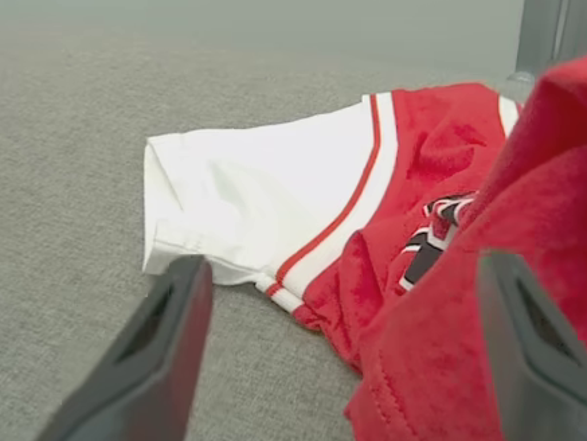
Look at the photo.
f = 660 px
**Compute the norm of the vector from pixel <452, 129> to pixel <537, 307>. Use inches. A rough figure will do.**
About 9 inches.

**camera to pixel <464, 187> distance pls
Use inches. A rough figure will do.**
About 11 inches.

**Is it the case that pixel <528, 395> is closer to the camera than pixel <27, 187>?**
Yes.

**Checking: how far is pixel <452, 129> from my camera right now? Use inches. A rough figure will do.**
About 13 inches.

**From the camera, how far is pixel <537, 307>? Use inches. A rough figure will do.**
About 4 inches.

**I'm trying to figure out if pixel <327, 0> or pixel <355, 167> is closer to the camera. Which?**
Pixel <355, 167>.

